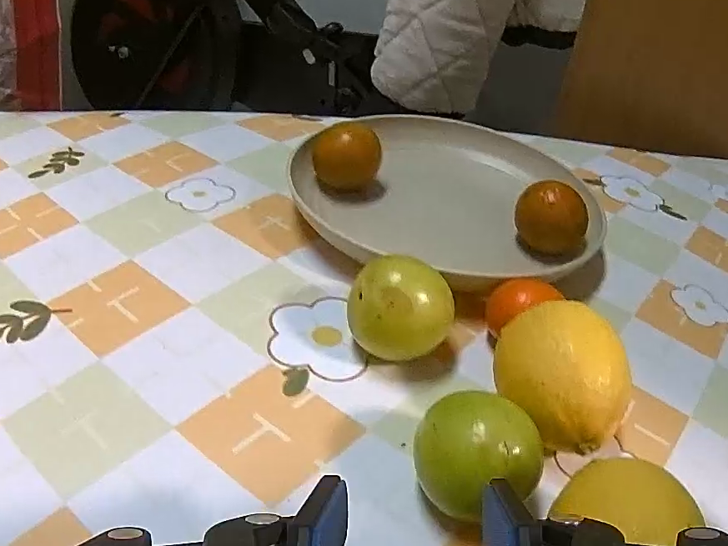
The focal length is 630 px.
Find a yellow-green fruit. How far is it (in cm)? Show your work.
Position in the image: (399, 307)
Endpoints: (381, 360), (420, 260)
Apparent size = √((420 − 381)² + (360 − 260)²) = 107 px
True size ≈ 4.6 cm
Distance from the camera = focal length × true size / apparent size = 630 × 4.6 / 107 = 27.1 cm
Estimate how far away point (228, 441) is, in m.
0.238
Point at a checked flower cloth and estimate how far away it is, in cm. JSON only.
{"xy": [10, 323], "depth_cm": 26.0}
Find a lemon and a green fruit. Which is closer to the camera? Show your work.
Lemon: at (564, 375), depth ≈ 23.1 cm
Green fruit: at (477, 453), depth ≈ 20.7 cm
Comparison: 20.7 < 23.1
Answer: green fruit
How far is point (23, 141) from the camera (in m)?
0.396
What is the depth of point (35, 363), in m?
0.245
